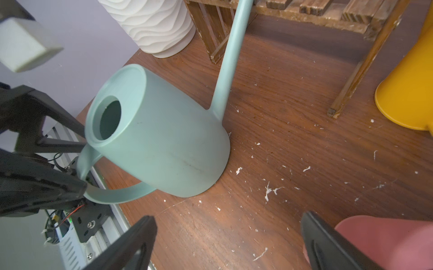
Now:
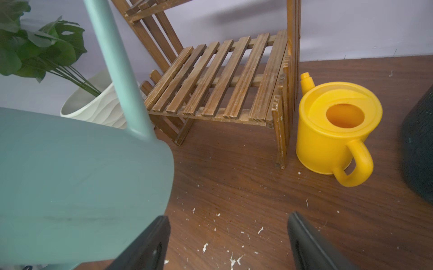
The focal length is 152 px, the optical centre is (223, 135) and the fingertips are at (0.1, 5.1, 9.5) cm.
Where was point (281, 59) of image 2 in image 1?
out of view
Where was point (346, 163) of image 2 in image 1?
out of view
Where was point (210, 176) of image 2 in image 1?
[252, 103]
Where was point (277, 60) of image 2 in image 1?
out of view
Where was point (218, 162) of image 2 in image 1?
[265, 91]
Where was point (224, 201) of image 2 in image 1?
[266, 132]
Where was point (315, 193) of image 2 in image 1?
[389, 147]
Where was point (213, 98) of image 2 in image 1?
out of view
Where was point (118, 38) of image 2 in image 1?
out of view
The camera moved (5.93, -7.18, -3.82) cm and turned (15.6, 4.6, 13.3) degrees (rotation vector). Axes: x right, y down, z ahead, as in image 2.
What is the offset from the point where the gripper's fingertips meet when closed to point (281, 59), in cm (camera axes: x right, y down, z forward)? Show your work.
Match in image 1: out of view, so can't triangulate
Depth by eye ≈ 24.7 cm
Right of the camera ≈ 9.4 cm
Down from the camera ≈ -11.6 cm
From the fingertips = (right, down, depth) − fingertips = (9.4, -11.6, 24.7) − (0.1, 5.1, 9.5) = (9.3, -16.7, 15.2) cm
Between the fingers? no
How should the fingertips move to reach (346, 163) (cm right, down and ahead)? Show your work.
Match in image 1: out of view, so can't triangulate
Depth by eye ≈ 23.8 cm
Right of the camera ≈ 19.3 cm
Down from the camera ≈ 4.0 cm
From the fingertips = (right, down, depth) − fingertips = (19.3, 4.0, 23.8) − (0.1, 5.1, 9.5) = (19.2, -1.1, 14.3) cm
Between the fingers? no
